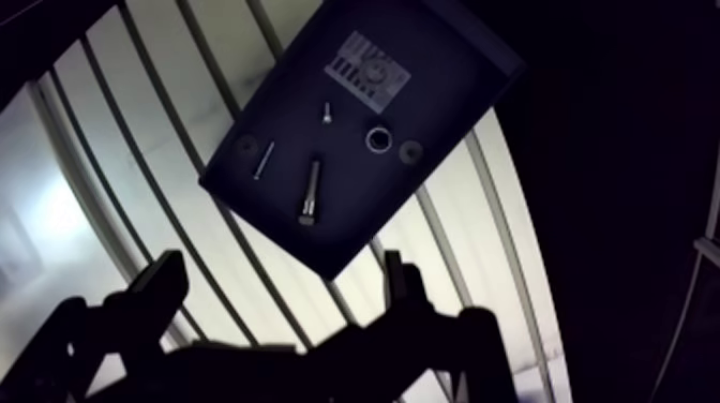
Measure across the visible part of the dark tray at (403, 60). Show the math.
Actual size ≈ 12.7 cm
Opposite edges: (285, 55), (426, 176)
Apparent size = √((426 − 285)² + (176 − 55)²) = 186 px
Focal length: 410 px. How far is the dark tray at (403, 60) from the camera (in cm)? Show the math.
Depth = focal length × actual size ÷ apparent size = 410 × 12.7 ÷ 186 = 28.0 cm
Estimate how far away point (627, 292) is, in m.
1.39
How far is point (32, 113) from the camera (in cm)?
29.0
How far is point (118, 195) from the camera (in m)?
0.33
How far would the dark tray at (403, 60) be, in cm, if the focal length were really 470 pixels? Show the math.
Depth = focal length × actual size ÷ apparent size = 470 × 12.7 ÷ 186 = 32.1 cm
